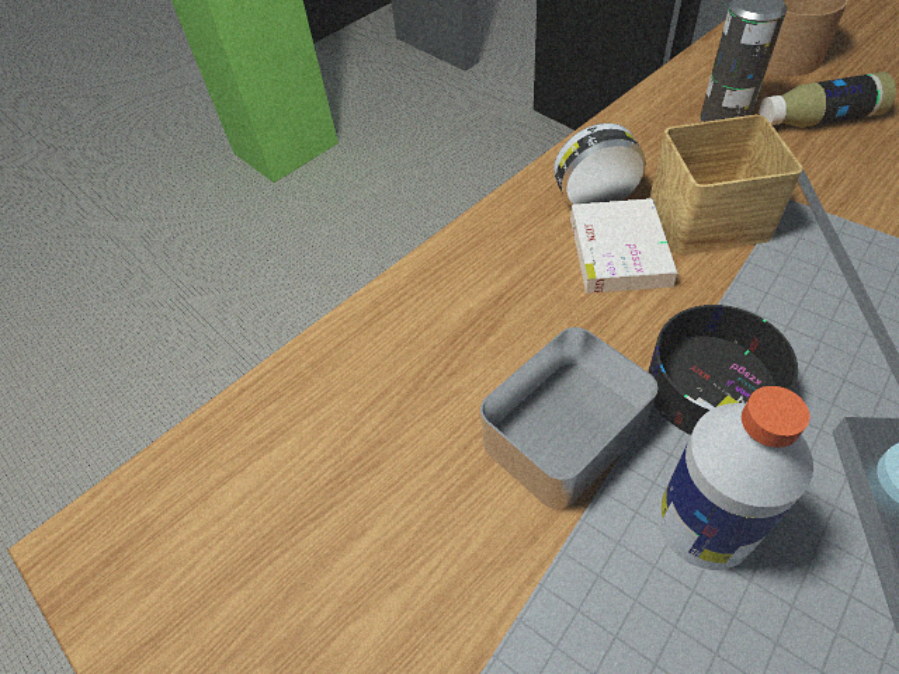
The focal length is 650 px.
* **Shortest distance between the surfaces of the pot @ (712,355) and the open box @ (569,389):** 12 mm
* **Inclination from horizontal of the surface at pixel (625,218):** 0°
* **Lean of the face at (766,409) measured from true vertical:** 90°
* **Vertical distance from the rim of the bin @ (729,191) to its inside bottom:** 80 mm
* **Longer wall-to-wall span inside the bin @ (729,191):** 92 mm
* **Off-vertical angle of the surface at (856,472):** 1°
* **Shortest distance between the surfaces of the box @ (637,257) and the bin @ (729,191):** 5 mm
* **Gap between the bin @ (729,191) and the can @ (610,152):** 11 mm
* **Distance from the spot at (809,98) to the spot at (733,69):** 96 mm
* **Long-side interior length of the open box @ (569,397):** 111 mm
